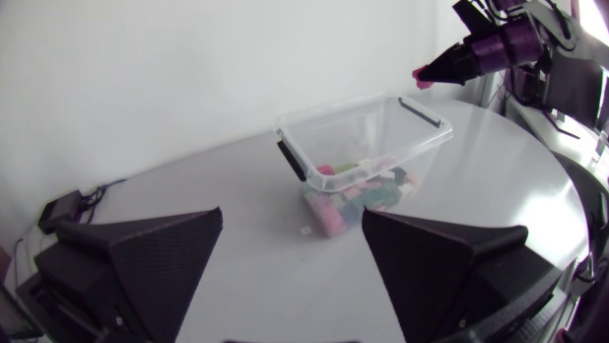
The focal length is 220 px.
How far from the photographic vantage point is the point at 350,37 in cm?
61.3

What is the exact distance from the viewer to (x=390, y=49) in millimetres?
698

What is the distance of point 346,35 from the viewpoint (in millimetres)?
604

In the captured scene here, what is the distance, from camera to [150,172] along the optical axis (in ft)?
1.908

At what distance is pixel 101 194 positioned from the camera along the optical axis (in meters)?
0.495

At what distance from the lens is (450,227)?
0.214 ft

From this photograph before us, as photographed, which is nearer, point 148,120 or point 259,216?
point 259,216

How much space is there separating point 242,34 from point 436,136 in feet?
1.674

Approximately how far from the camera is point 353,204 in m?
0.347

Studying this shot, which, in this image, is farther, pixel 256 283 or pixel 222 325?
pixel 256 283

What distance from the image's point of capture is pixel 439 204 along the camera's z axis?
0.425 meters

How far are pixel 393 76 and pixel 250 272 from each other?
2.702 feet

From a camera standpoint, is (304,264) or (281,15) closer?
(304,264)

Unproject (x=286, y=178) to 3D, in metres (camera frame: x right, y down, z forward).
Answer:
(-0.043, 0.018, 0.526)

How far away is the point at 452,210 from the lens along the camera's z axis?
406mm

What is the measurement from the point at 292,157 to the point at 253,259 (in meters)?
0.199

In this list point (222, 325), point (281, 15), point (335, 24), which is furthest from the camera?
point (335, 24)

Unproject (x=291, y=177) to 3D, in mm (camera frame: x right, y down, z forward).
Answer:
(-31, 15, 528)

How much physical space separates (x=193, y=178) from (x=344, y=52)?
0.596 metres

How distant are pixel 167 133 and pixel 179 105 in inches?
3.74

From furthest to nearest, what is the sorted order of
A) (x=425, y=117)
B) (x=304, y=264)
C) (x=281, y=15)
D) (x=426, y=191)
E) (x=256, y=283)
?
(x=281, y=15) > (x=426, y=191) > (x=425, y=117) > (x=304, y=264) > (x=256, y=283)

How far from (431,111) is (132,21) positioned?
0.715 m

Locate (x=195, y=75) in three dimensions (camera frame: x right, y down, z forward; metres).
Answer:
(-0.287, -0.252, 0.501)
